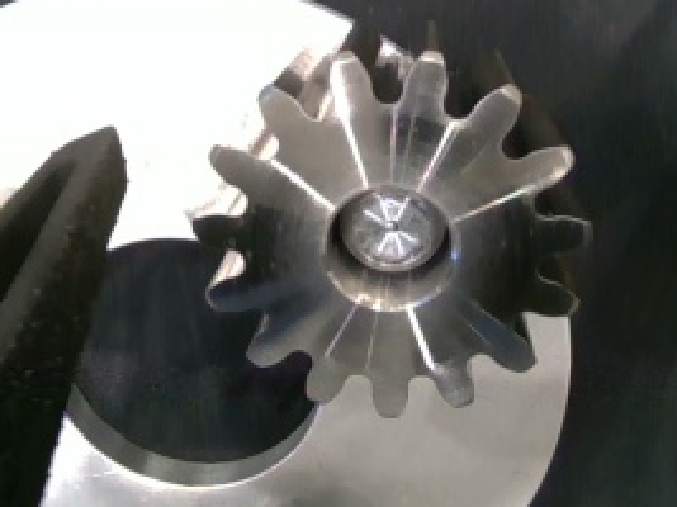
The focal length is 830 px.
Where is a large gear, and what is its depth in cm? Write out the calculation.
Position in the image: (391, 234)
Opposite edges: (360, 373), (432, 51)
Size in pixels = √((432 − 360)² + (373 − 51)²) = 330 px
Real size ≈ 4.1 cm
Depth = focal length × real size ÷ size in pixels = 830 × 4.1 ÷ 330 = 10.3 cm
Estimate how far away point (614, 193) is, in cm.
14.2
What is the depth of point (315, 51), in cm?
12.5
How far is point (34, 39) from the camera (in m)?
0.134
